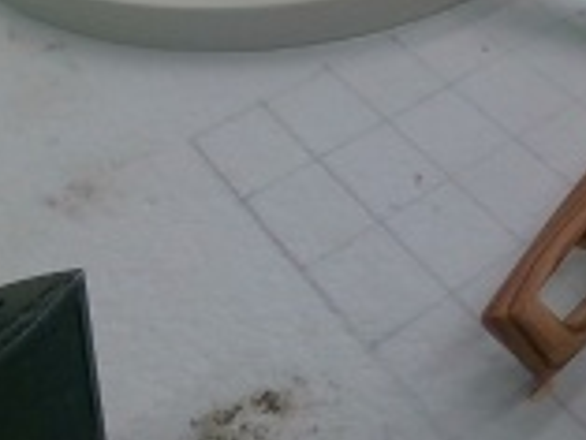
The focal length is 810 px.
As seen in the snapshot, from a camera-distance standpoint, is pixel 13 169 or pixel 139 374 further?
pixel 13 169

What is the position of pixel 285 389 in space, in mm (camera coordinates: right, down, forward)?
(-1, 32, 151)

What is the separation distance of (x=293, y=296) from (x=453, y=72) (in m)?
0.075

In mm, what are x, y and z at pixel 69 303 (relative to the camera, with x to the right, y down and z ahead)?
(-25, 10, 96)

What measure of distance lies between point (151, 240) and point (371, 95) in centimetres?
6.4

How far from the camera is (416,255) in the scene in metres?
0.166

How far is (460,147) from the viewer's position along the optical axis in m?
0.184

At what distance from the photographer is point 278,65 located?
0.688 feet

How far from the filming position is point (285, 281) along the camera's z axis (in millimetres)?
167

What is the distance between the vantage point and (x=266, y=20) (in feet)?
0.684

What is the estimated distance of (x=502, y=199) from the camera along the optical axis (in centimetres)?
17.3

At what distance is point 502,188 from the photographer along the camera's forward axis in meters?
0.175

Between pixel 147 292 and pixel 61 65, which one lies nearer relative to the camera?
pixel 147 292

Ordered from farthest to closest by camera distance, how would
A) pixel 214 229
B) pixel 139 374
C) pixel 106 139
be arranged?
pixel 106 139 → pixel 214 229 → pixel 139 374

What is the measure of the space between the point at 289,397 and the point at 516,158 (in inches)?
2.98

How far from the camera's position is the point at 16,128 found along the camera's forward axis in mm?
206

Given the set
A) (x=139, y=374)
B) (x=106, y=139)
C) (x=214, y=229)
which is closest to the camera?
(x=139, y=374)

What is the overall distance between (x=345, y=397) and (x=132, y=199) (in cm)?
7.0

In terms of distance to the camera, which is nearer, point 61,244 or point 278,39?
point 61,244

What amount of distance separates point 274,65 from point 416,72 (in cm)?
3.6

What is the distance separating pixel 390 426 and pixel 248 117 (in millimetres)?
88

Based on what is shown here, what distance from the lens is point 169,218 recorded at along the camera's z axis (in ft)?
0.595

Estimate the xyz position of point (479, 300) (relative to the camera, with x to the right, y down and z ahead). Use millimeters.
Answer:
(37, 16, 157)
